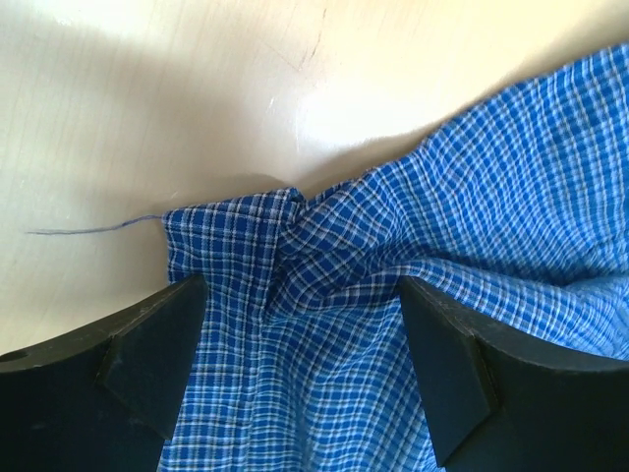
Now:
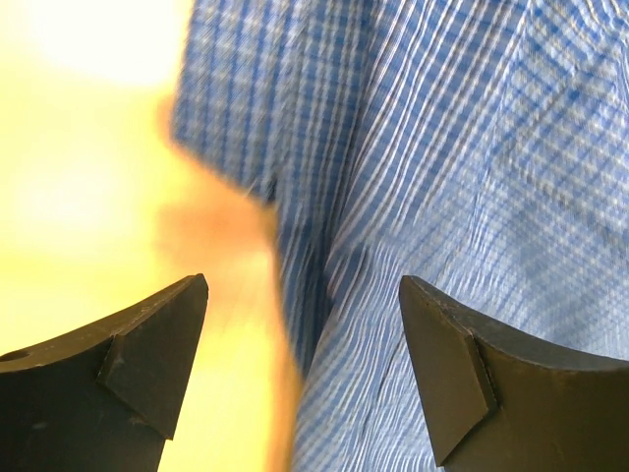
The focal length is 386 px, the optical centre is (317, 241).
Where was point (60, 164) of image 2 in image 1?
hidden
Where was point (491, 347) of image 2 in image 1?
on the gripper
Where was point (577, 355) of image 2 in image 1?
on the gripper
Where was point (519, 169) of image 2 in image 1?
hidden
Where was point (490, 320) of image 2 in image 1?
on the gripper
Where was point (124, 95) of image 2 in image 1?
hidden
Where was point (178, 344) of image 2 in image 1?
on the gripper
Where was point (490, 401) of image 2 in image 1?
on the gripper
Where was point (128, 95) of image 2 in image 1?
hidden
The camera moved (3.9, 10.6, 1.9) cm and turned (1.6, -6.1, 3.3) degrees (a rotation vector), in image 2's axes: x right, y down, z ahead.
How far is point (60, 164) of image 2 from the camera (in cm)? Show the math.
Match in image 1: hidden, so can't triangulate
Depth ~ 14.8 cm
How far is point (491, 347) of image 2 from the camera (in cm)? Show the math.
Match in image 1: it moves with the camera, so can't triangulate
Depth ~ 7.7 cm
